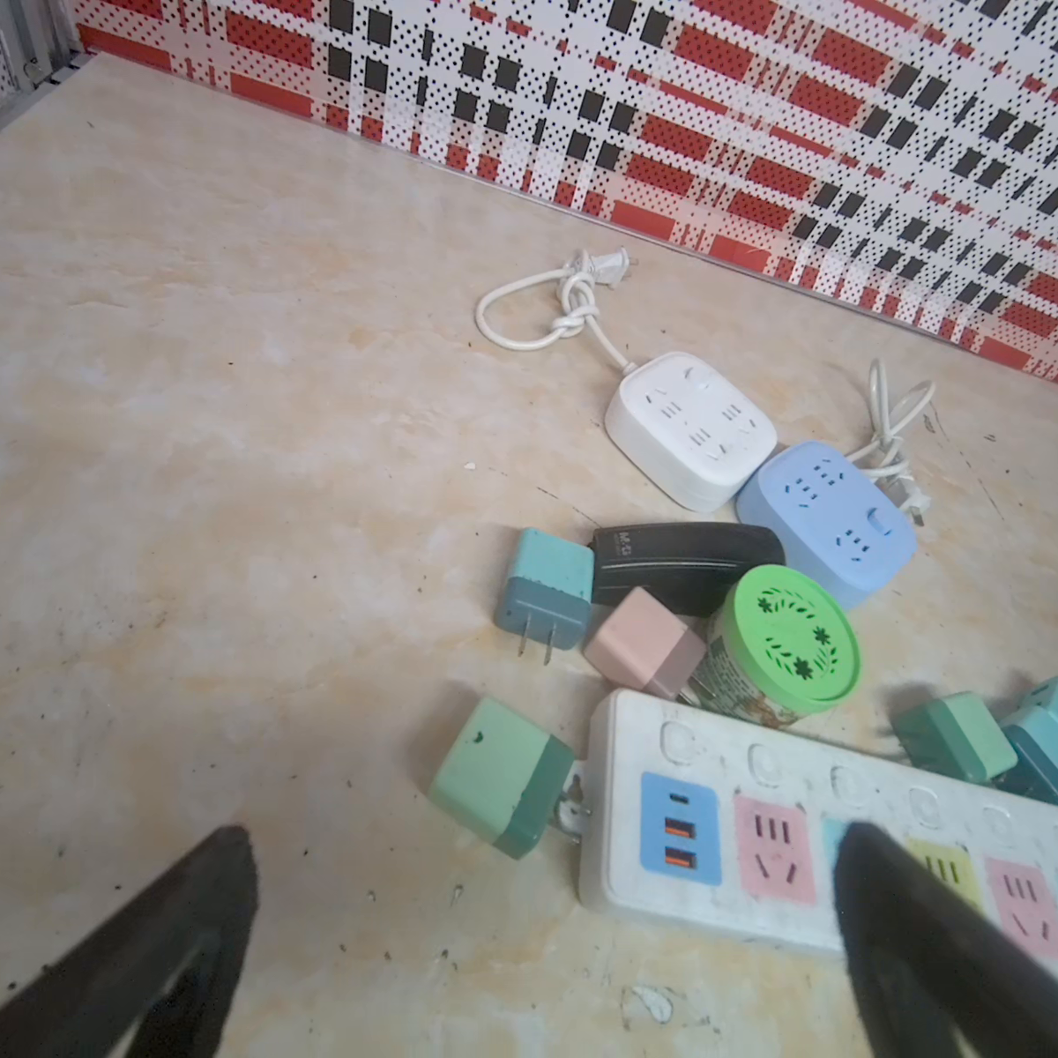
Compared with panning left, does panning the camera right carry more or less chance of the white power strip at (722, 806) blocking the middle of the view? Answer: more
Taking max over x of the image's centre point and the white power strip, which would be picked, the object or the centre? Answer: the object
